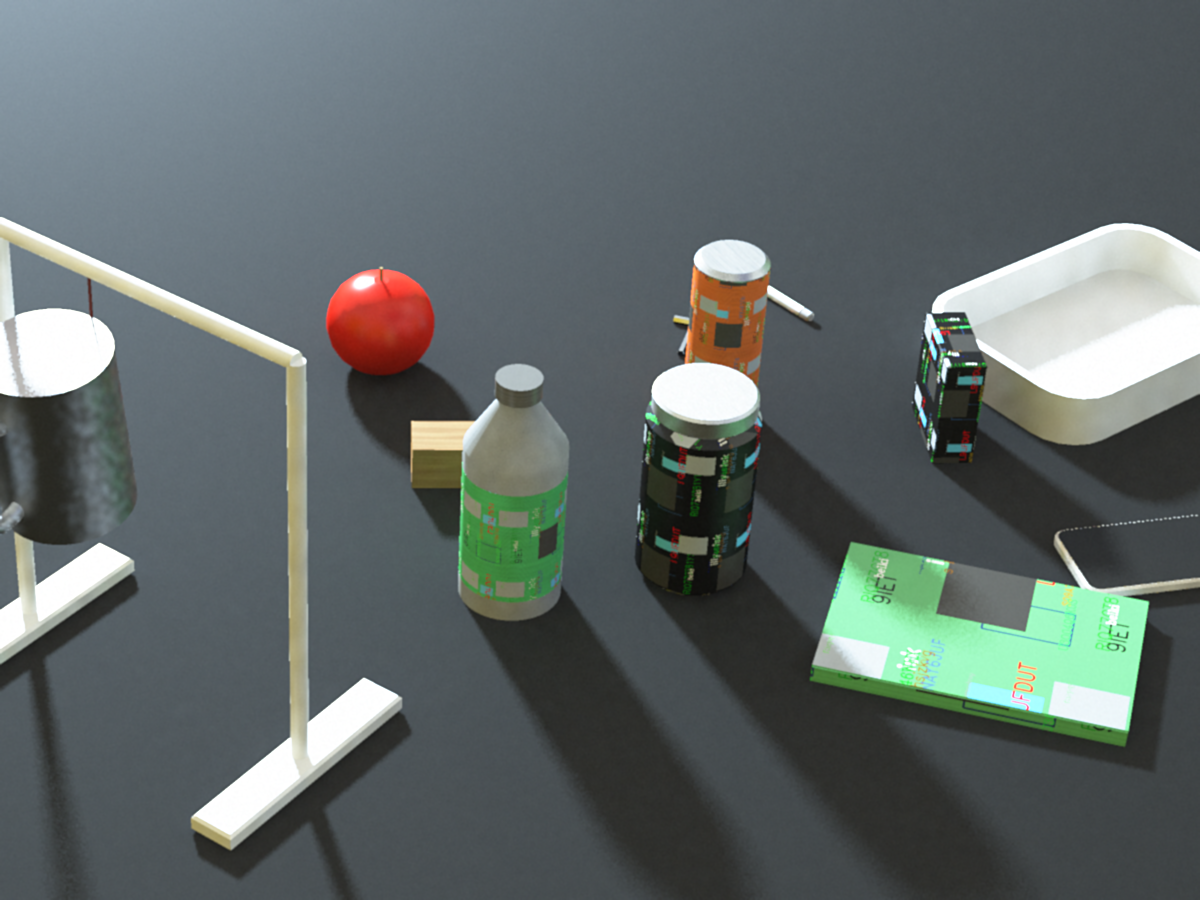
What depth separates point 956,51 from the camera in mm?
2467

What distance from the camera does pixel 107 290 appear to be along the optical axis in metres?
2.055

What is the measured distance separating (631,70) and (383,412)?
1.905 feet

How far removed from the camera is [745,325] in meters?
1.890

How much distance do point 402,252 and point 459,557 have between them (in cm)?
43.0

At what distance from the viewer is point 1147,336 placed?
81.87 inches

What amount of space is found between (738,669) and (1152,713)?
262mm

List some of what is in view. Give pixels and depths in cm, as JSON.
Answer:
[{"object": "block", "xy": [437, 453], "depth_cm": 185.5}, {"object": "jar", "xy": [698, 479], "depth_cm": 172.8}]

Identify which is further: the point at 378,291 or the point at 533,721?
the point at 378,291

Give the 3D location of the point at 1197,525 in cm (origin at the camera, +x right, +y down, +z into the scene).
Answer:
(41.1, 5.2, 187.2)

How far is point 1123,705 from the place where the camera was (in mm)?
1703

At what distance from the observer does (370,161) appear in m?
2.240

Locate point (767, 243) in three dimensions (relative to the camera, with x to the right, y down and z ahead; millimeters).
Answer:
(134, -165, 2168)

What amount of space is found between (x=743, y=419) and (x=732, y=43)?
2.682 ft

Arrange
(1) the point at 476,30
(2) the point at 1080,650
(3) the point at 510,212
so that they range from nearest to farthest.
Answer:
(2) the point at 1080,650, (3) the point at 510,212, (1) the point at 476,30

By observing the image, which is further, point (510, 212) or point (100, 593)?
point (510, 212)

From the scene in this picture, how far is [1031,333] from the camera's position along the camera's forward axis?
6.803 feet

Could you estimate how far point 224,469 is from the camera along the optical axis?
1.875 m
